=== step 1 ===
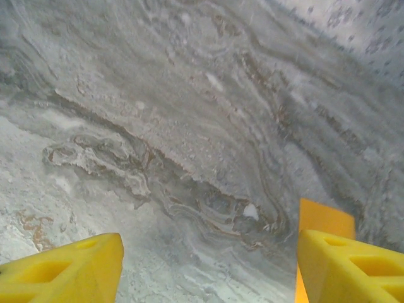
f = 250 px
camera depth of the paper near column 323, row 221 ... 0.338 m
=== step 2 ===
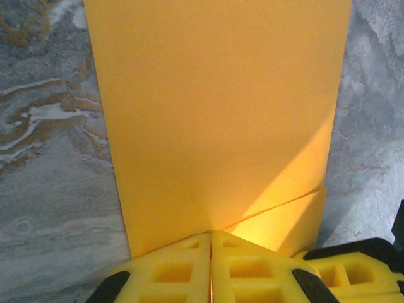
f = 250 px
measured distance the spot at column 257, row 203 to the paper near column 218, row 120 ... 0.043 m
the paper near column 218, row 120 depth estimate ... 0.082 m
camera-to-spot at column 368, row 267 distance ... 0.105 m
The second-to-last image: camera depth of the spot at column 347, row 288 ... 0.062 m
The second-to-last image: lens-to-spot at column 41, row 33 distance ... 0.265 m
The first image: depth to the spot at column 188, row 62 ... 0.337 m
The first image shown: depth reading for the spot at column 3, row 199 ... 0.202 m
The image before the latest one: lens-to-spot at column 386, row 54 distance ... 0.543 m
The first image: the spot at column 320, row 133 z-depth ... 0.400 m
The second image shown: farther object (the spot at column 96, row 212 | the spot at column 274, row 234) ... the spot at column 274, row 234
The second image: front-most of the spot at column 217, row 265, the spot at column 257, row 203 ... the spot at column 217, row 265
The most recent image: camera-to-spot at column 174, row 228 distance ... 0.082 m
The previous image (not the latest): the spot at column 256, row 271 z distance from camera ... 0.271 m
